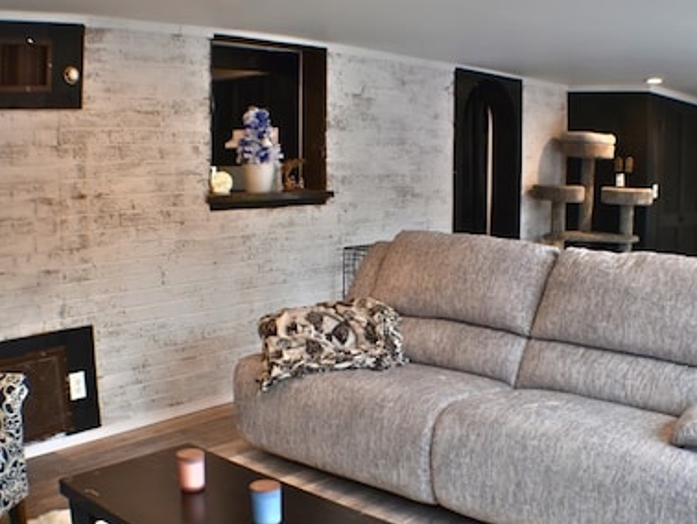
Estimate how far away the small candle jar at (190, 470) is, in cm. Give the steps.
Edge pixels: (190, 447), (192, 493)
True size: about 13.9 cm
Size in pixels = sqrt((192 - 190)^2 + (493 - 447)^2) = 46 px
Focal length: about 910 px
Distance from the camera = focal length * true size / size in pixels = 910 * 13.9 / 46 = 275.0 cm
